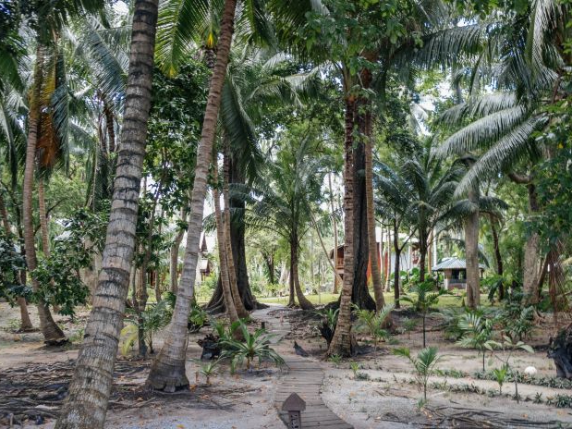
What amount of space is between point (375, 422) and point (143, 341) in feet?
19.2

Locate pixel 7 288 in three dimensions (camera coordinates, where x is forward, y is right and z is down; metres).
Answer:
(13.38, -6.76, 1.79)

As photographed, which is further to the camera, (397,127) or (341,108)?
(397,127)

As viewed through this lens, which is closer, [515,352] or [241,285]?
[515,352]

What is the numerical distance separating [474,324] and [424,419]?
3.67 meters

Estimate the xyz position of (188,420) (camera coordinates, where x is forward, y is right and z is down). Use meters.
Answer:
(6.08, -1.10, 2.32)

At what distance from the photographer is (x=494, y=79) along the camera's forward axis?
47.1ft

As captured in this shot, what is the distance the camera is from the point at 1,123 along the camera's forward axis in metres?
15.3

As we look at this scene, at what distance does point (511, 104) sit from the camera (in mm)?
14494

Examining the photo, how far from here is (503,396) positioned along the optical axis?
22.9ft

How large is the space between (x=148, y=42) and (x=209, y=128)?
2.88m

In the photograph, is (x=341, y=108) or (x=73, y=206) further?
(x=73, y=206)

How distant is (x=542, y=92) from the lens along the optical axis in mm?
13348

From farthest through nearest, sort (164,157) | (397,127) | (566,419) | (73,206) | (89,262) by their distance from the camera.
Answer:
(73,206), (397,127), (89,262), (164,157), (566,419)

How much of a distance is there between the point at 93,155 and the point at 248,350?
12.0 meters

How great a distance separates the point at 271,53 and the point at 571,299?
12.6 metres

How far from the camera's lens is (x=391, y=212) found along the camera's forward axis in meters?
22.7

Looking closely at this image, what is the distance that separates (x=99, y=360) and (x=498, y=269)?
2221cm

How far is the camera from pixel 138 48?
474cm

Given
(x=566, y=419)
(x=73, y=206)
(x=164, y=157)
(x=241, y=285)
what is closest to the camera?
(x=566, y=419)

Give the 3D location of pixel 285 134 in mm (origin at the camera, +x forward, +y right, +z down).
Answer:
(20992, -24, -3150)

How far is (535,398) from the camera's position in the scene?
664 centimetres

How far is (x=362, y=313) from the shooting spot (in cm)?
1207
